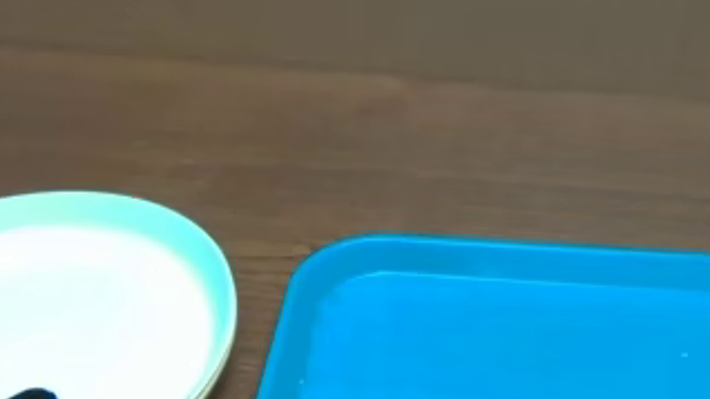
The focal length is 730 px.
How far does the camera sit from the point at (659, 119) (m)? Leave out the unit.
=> 0.543
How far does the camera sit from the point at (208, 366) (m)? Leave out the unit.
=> 0.302
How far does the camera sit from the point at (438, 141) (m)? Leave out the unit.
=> 0.512
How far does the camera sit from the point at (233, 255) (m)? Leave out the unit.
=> 0.401
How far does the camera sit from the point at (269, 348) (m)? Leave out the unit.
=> 0.312
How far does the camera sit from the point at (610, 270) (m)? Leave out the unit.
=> 0.371
